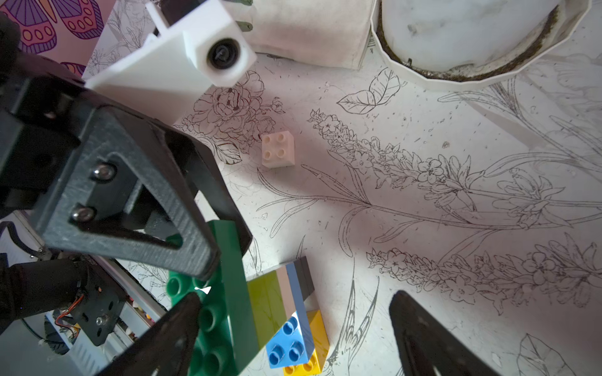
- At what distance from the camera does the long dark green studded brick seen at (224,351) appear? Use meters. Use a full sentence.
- The camera is separated from the long dark green studded brick seen at (224,351) by 0.089 m.
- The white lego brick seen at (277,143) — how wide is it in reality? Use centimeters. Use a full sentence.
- Edge to edge, the white lego brick seen at (277,143) spans 3.6 cm.
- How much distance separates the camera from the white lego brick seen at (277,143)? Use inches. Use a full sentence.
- From the viewpoint of this photo, the white lego brick seen at (277,143) is 9.1 in away.
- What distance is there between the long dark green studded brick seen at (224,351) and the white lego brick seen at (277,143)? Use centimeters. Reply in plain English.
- Straight-line distance, the long dark green studded brick seen at (224,351) to the white lego brick seen at (277,143): 17.8 cm.
